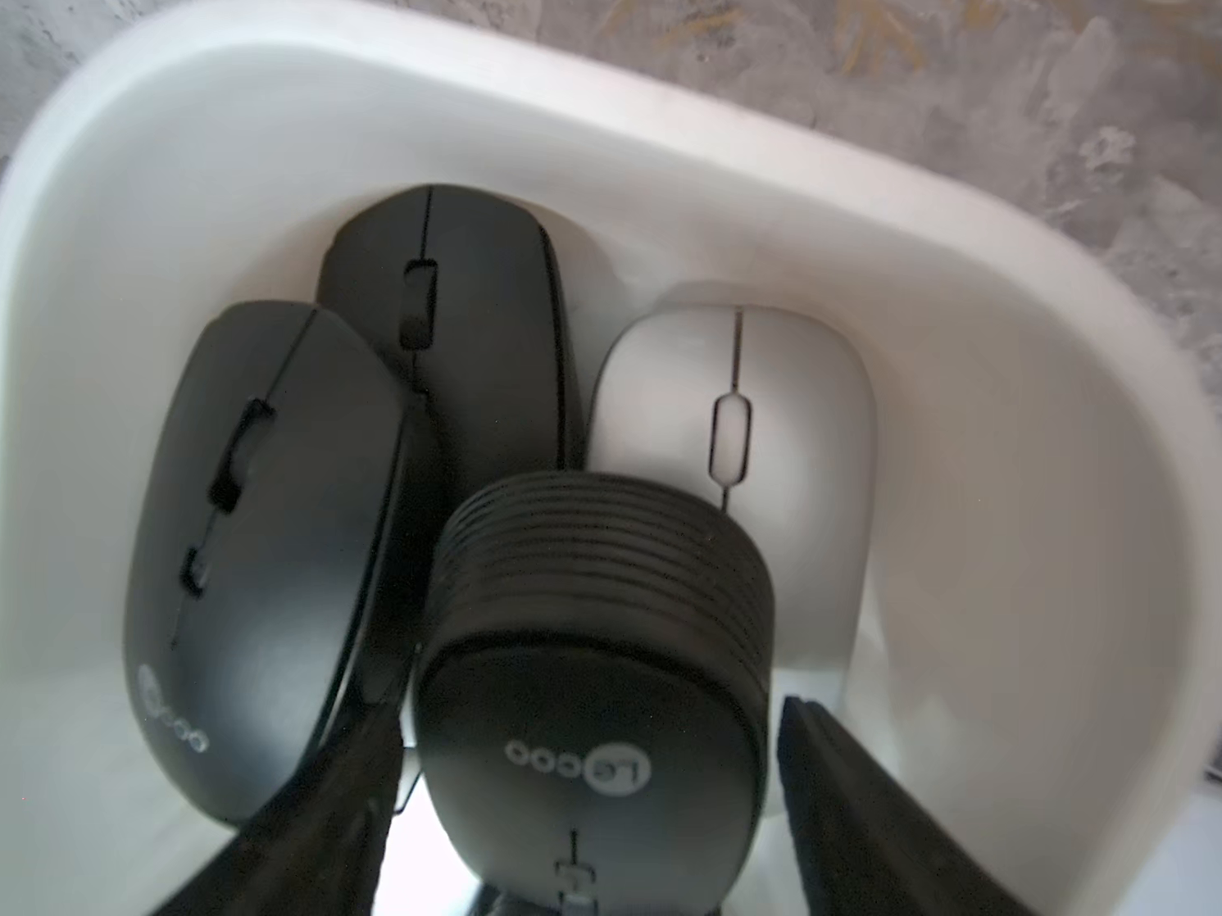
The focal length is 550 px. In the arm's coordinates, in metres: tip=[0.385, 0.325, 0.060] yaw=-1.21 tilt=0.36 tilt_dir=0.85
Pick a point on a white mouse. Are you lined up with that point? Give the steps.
White mouse: pixel (732, 401)
Spot straight below the gripper: (629, 603)
Offset right in the picture ≈ 0.022 m
Offset up in the picture ≈ 0.052 m
Picture right, in the arm's axes = (cos(yaw), sin(yaw)) = (cos(-1.21), sin(-1.21)) = (0.353, -0.936)
Picture up, in the arm's axes = (-sin(yaw), cos(yaw)) = (0.936, 0.353)
Move = offset right * picture right + offset up * picture up = 0.022 * (0.353, -0.936) + 0.052 * (0.936, 0.353) = (0.056, -0.002) m
New position = tip + move = (0.385, 0.325) + (0.056, -0.002) = (0.441, 0.323) m
Length of the move = sqrt(0.056^2 + (-0.002)^2) = 0.056 m
Lined up (within 0.02 m)? 0.056 >= 0.02, so no
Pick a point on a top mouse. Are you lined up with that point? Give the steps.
Top mouse: pixel (442, 283)
Spot straight below the gripper: (629, 603)
Offset right in the picture ≈ -0.034 m
Offset up in the picture ≈ 0.073 m
Picture right, in the arm's axes = (cos(yaw), sin(yaw)) = (cos(-1.21), sin(-1.21)) = (0.353, -0.936)
Picture up, in the arm's axes = (-sin(yaw), cos(yaw)) = (0.936, 0.353)
Move = offset right * picture right + offset up * picture up = -0.034 * (0.353, -0.936) + 0.073 * (0.936, 0.353) = (0.056, 0.058) m
New position = tip + move = (0.385, 0.325) + (0.056, 0.058) = (0.441, 0.383) m
Length of the move = sqrt(0.056^2 + 0.058^2) = 0.081 m
Lined up (within 0.02 m)? 0.081 >= 0.02, so no
